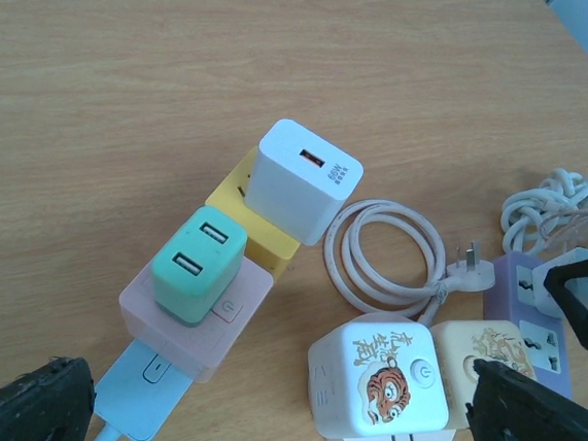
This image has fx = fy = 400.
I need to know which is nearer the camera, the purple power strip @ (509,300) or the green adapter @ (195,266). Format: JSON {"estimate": "green adapter"}
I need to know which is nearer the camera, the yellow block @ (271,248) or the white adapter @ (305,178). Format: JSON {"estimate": "white adapter"}
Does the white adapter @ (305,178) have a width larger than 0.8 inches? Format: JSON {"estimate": true}
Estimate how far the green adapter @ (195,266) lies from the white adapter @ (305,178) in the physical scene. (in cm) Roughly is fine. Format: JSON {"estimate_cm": 7}
